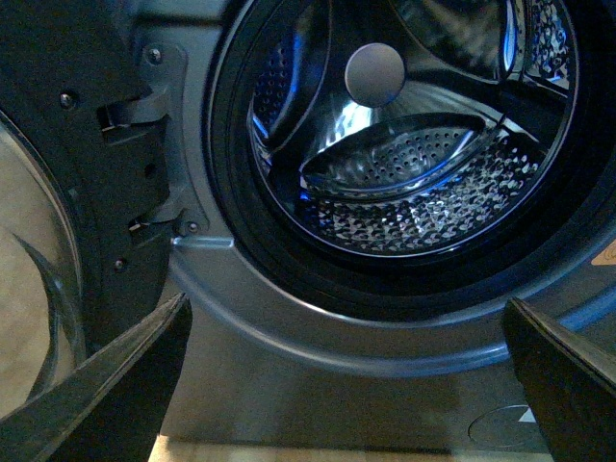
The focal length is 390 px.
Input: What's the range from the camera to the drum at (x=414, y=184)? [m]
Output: 0.790 m.
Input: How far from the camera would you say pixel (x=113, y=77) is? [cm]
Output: 23.6 cm.
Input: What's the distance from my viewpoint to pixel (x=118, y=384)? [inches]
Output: 2.6 in.
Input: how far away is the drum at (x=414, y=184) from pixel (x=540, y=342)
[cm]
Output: 73.9 cm.
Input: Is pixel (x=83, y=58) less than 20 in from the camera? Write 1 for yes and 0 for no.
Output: 1
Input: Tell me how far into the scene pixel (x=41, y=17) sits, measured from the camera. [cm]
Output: 19.2 cm.
